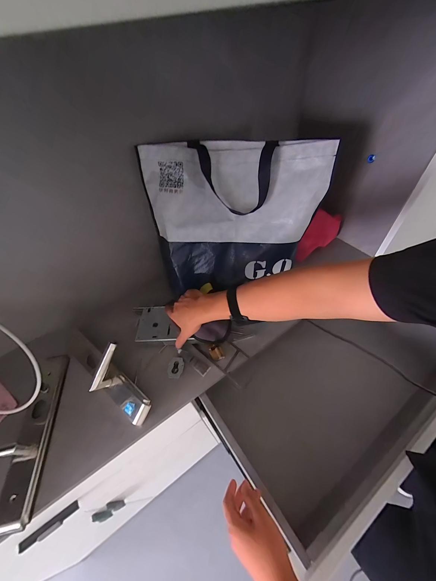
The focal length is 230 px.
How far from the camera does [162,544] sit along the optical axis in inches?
47.55

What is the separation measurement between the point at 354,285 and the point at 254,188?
0.367 m

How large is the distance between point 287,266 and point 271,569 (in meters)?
0.552

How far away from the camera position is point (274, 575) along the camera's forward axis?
0.305m

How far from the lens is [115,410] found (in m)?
0.516

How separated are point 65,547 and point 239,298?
1.442 meters

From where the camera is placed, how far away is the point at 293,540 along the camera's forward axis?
1.346 ft

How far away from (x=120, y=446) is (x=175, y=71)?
2.869 ft

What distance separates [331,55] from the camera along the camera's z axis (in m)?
0.461

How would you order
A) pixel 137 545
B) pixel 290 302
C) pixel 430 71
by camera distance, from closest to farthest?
pixel 290 302
pixel 430 71
pixel 137 545

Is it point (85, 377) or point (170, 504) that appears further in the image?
point (170, 504)

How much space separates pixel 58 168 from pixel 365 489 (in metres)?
0.947

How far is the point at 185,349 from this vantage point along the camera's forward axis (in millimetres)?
589

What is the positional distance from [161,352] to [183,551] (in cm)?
135.1

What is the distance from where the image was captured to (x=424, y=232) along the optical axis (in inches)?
47.40

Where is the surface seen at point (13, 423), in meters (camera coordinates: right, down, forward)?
(-0.481, 0.312, 0.539)

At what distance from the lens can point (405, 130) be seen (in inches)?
21.07

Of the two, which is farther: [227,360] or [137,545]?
[137,545]

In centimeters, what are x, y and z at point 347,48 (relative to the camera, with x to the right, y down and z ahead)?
(24.2, -45.2, 42.9)

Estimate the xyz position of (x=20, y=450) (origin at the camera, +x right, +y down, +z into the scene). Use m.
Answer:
(-0.386, 0.313, 0.450)

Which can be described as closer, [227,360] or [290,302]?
[290,302]

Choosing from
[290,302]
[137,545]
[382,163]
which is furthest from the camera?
[137,545]

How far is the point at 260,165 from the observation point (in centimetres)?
54.1
